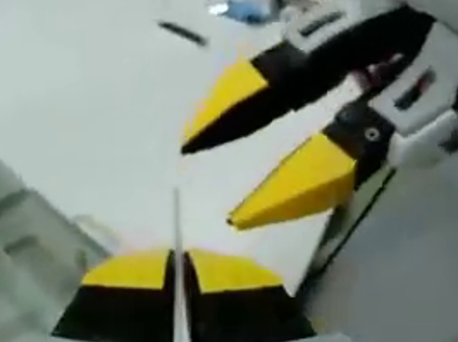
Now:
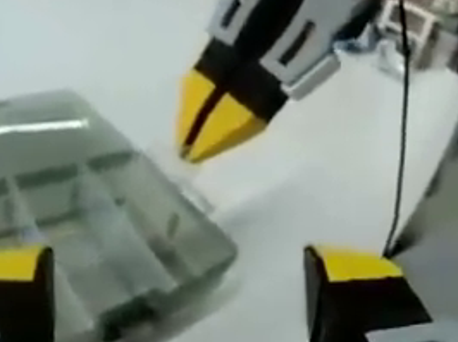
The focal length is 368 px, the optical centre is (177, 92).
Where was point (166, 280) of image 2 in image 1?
hidden
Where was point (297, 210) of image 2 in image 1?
[209, 219]
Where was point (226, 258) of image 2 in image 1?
hidden
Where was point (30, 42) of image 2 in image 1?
out of view
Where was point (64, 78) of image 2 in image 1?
out of view
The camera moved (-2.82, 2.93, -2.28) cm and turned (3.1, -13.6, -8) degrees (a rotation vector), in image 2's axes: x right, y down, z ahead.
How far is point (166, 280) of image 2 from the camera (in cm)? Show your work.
In image 1: hidden, so can't triangulate
Estimated depth: about 18.1 cm
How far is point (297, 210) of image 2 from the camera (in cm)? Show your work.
In image 1: (209, 219)
Lens distortion: too large to triangulate
Estimated depth: about 32.8 cm
